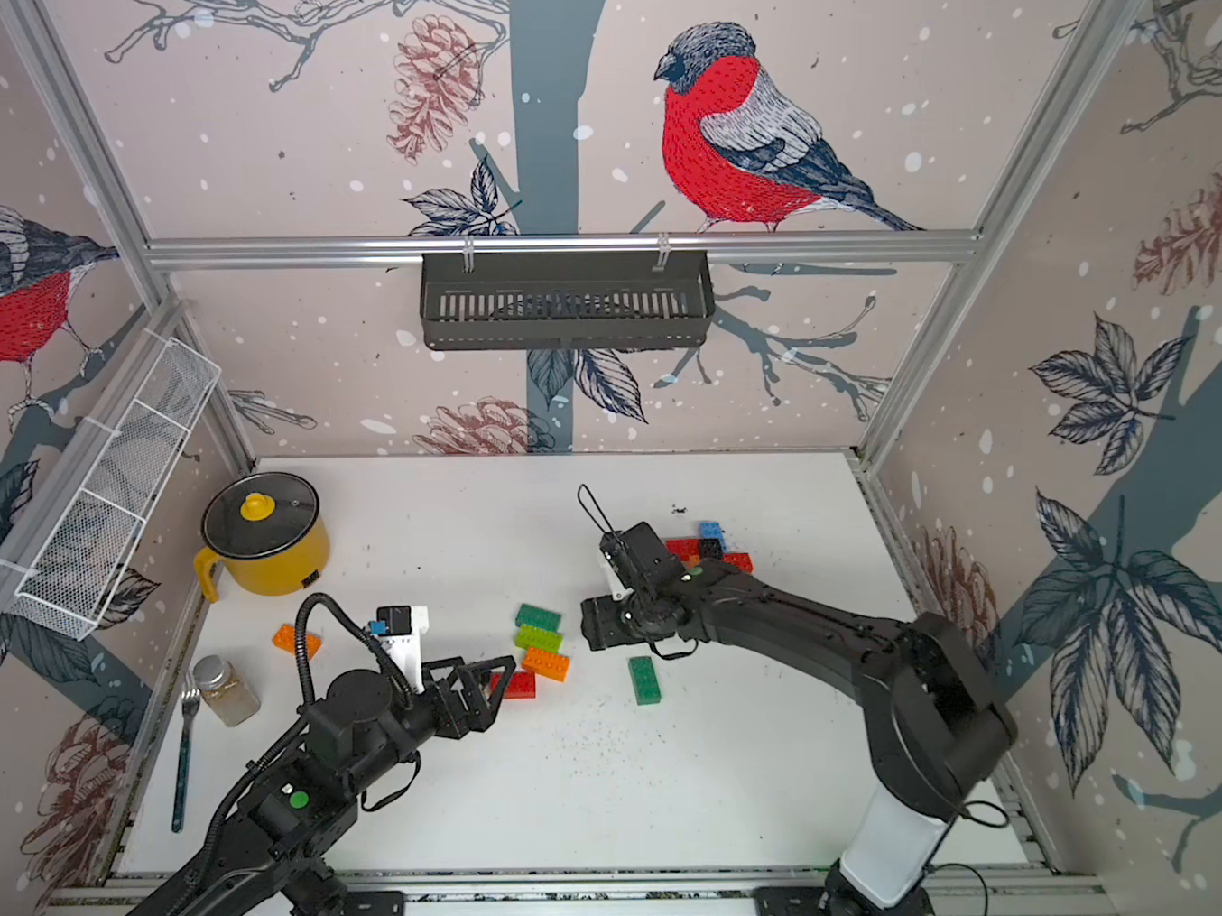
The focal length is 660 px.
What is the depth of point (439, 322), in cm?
93.9
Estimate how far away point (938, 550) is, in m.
1.058
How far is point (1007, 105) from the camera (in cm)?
82.5
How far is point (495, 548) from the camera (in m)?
1.089
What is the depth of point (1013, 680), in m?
0.906
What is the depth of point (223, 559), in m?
0.947
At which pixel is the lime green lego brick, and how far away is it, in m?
(539, 639), 0.968 m
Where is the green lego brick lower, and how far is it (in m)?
(643, 678), 0.933 m
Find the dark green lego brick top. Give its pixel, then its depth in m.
(526, 614), 1.002 m
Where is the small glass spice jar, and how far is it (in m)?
(226, 691), 0.852 m
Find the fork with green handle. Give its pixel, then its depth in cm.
(189, 700), 92.7 cm
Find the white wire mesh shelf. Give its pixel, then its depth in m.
(76, 557), 0.814 m
